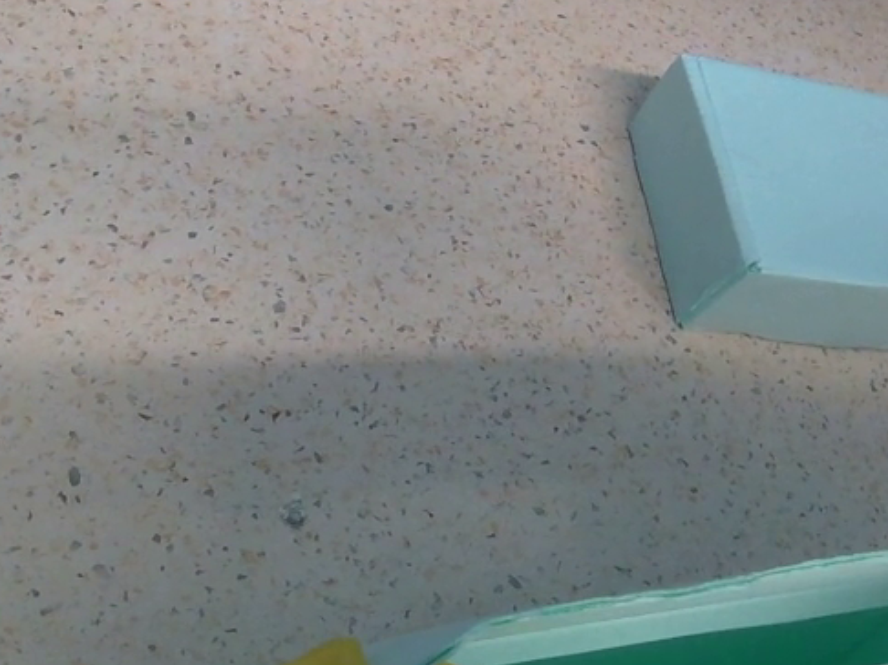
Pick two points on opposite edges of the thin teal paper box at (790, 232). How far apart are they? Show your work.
True span ≈ 11.1 cm
Opposite edges: (785, 341), (799, 78)
Span in pixels = √((799 − 785)² + (341 − 78)²) = 263 px
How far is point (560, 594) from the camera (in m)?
0.227
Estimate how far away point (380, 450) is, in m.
0.230
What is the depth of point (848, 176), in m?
0.279
